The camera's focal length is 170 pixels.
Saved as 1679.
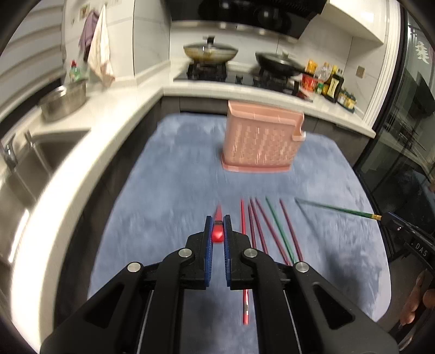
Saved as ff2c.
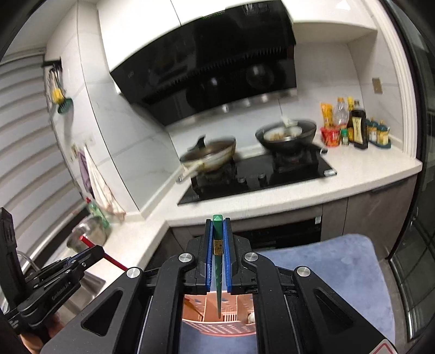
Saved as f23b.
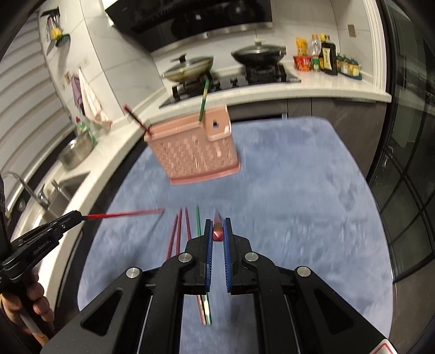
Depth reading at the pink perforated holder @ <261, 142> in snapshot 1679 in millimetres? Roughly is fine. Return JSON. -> {"answer_mm": 342}
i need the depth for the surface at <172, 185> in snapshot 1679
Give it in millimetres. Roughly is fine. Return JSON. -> {"answer_mm": 351}
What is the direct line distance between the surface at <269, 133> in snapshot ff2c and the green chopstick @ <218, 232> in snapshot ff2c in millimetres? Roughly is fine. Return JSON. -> {"answer_mm": 850}
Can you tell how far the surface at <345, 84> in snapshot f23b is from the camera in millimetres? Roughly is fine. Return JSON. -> {"answer_mm": 561}
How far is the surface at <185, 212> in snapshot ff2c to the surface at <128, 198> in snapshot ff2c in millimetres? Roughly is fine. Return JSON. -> {"answer_mm": 301}
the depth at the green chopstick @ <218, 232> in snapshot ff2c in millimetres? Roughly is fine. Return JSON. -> {"answer_mm": 118}
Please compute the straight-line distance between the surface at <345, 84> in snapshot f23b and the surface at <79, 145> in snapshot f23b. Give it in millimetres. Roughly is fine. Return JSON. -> {"answer_mm": 1403}
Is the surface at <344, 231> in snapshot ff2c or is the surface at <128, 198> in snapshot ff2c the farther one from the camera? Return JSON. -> {"answer": "surface at <128, 198> in snapshot ff2c"}
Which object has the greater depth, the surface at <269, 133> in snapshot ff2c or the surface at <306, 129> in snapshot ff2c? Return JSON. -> {"answer": "surface at <269, 133> in snapshot ff2c"}
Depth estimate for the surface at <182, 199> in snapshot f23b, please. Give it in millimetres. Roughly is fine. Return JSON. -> {"answer_mm": 389}
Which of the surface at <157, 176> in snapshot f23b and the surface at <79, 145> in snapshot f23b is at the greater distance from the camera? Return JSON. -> {"answer": "surface at <79, 145> in snapshot f23b"}
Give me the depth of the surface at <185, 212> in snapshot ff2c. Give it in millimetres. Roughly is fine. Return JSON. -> {"answer_mm": 734}
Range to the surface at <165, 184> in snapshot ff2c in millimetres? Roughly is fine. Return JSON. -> {"answer_mm": 1005}
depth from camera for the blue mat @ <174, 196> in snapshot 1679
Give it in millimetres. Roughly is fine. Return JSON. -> {"answer_mm": 333}
